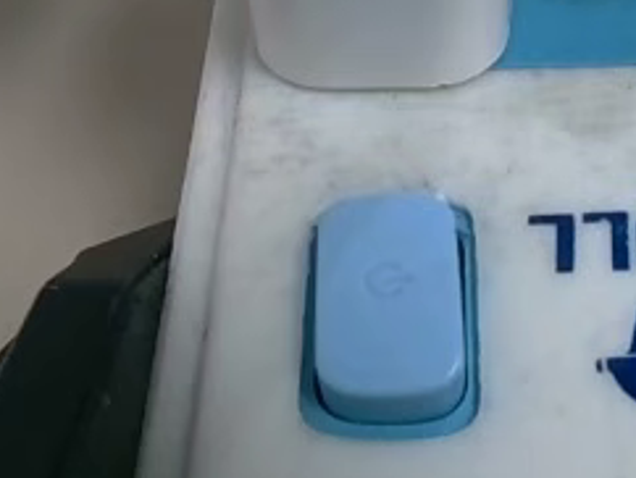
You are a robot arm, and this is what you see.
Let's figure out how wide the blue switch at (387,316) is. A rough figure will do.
1 cm

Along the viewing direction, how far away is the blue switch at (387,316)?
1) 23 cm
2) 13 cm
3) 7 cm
3)

